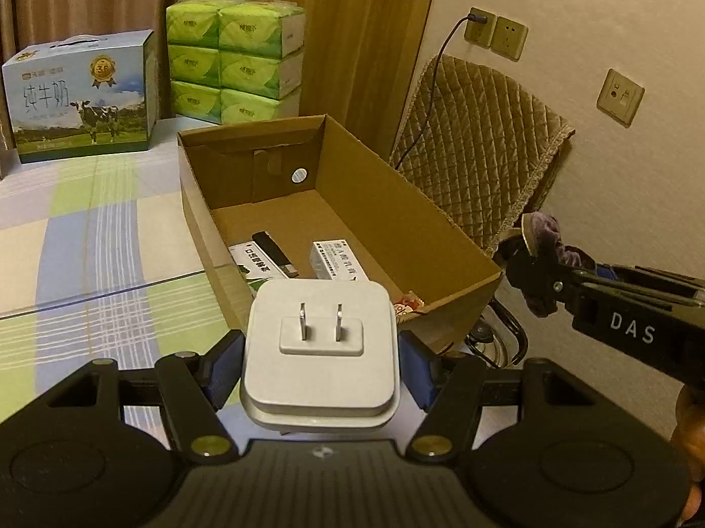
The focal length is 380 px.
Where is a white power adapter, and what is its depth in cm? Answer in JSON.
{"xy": [322, 368], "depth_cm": 12.3}
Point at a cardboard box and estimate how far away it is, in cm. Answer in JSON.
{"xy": [79, 93], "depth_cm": 49.8}
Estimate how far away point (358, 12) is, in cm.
76.0
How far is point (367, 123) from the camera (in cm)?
101.3
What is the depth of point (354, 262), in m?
0.396
